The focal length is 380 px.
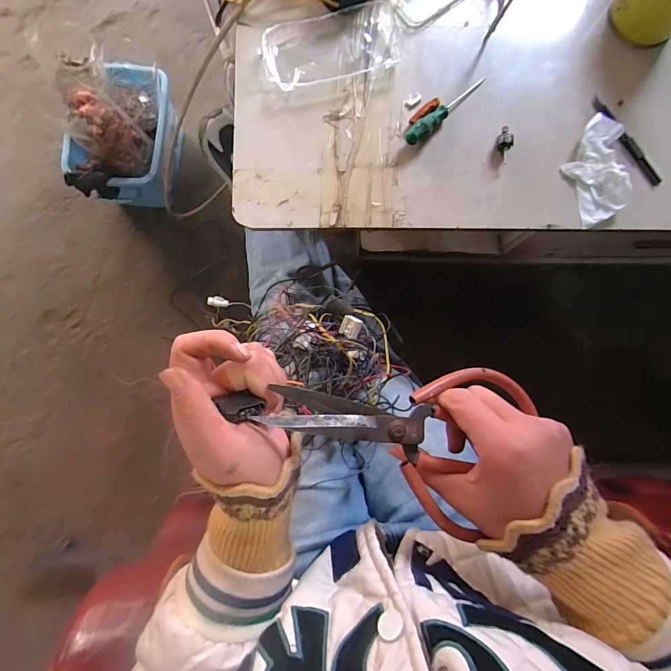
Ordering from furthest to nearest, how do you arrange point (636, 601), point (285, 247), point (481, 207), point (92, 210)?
point (92, 210) → point (285, 247) → point (481, 207) → point (636, 601)

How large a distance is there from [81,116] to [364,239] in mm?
549

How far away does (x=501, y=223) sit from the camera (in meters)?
0.472

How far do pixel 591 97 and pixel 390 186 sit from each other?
0.913 feet

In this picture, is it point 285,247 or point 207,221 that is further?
point 207,221

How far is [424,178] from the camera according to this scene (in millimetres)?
473

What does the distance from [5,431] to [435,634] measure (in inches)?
40.96

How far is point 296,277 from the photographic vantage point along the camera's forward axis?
1.775 ft

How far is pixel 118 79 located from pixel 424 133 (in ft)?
2.212

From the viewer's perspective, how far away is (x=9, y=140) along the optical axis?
89.9 cm

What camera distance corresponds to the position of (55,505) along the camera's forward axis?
86.9cm

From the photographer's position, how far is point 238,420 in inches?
9.11

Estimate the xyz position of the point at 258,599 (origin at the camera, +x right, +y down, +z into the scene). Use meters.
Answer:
(-0.051, 0.175, 0.250)

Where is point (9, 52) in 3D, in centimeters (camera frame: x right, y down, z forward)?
(-79.3, -68.9, 91.6)

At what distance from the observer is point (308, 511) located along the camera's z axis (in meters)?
0.438

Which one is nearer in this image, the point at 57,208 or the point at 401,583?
the point at 401,583

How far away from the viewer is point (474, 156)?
47.2 centimetres

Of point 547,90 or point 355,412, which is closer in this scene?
point 355,412

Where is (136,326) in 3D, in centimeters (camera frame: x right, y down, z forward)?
(-47.7, -2.2, 90.2)

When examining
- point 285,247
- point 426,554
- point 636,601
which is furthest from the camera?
point 285,247

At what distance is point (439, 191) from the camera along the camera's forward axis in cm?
47.0

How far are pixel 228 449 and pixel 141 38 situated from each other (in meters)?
1.137

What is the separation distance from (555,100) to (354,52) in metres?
0.263
